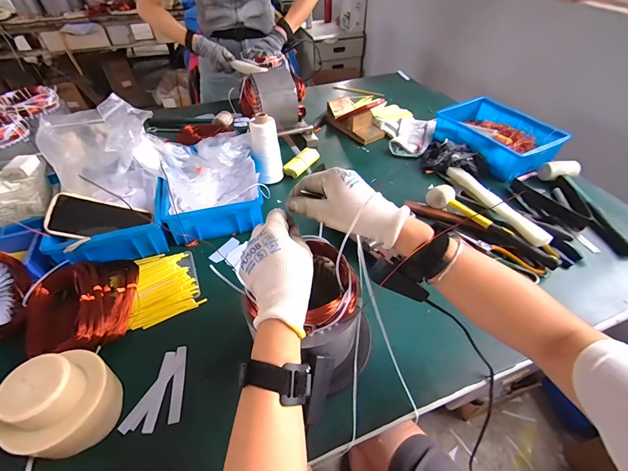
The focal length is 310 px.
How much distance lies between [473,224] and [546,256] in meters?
0.145

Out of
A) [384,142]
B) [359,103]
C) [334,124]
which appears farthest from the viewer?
[359,103]

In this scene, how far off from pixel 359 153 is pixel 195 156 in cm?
47.0

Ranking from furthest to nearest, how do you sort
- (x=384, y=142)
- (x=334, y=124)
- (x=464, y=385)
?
(x=334, y=124)
(x=384, y=142)
(x=464, y=385)

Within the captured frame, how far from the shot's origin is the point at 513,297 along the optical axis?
0.321m

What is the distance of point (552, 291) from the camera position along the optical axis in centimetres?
59.6

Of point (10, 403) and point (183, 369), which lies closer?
point (10, 403)

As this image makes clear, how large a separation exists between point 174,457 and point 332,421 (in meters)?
0.218

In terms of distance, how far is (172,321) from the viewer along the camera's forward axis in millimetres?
541

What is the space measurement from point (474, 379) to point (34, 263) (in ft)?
2.614

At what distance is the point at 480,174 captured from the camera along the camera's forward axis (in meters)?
0.833

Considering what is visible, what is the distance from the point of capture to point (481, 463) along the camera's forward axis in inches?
39.92

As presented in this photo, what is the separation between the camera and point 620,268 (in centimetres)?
62.0

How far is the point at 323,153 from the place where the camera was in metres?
0.969

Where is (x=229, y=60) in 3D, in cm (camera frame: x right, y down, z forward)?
(-28.4, -59.0, 103.9)

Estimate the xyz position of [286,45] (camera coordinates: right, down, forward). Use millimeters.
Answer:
(-96, -671, 1090)

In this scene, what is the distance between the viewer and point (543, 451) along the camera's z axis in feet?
3.488

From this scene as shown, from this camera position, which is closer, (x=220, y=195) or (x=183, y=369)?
(x=183, y=369)

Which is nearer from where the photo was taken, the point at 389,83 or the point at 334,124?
the point at 334,124

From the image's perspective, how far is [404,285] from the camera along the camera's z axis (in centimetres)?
37.8

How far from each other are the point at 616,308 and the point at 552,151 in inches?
16.66

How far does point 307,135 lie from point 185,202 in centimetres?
45.5

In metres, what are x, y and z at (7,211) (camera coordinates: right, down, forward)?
(-0.615, -0.048, 0.620)
